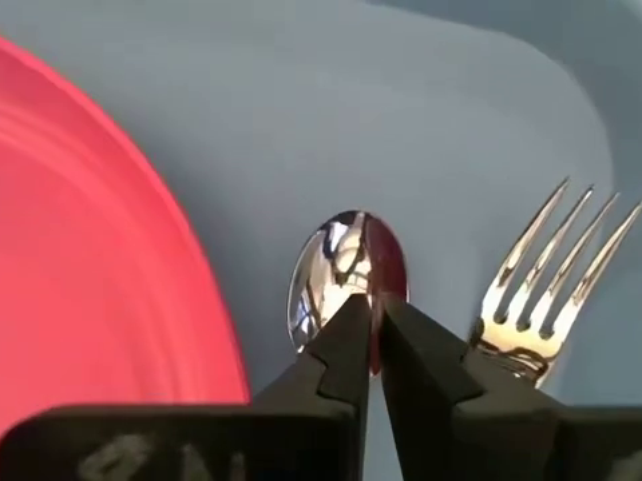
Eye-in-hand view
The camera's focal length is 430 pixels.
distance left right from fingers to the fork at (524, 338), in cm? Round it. right 4 cm
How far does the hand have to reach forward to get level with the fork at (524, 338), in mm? 7 mm
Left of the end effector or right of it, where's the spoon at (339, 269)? left
